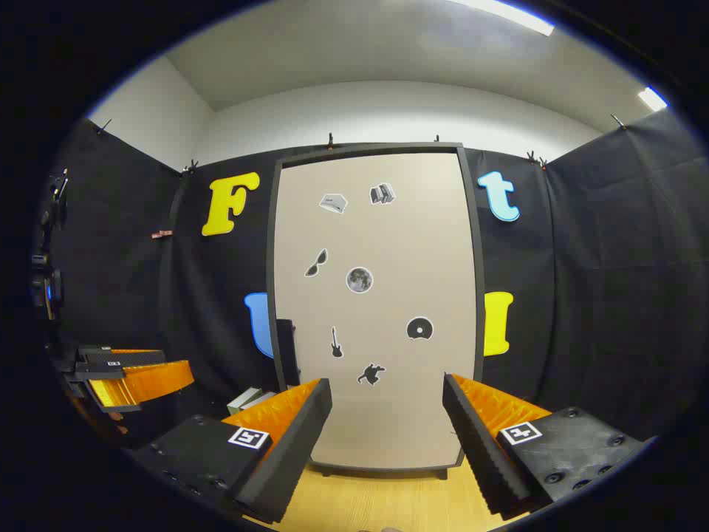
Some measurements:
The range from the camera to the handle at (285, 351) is 40.2 centimeters.
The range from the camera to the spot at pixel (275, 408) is 9.8 centimeters.
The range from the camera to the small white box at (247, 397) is 55.4 centimeters.
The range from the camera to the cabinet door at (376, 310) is 38.5 centimeters.
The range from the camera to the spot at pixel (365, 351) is 38.0 centimeters.
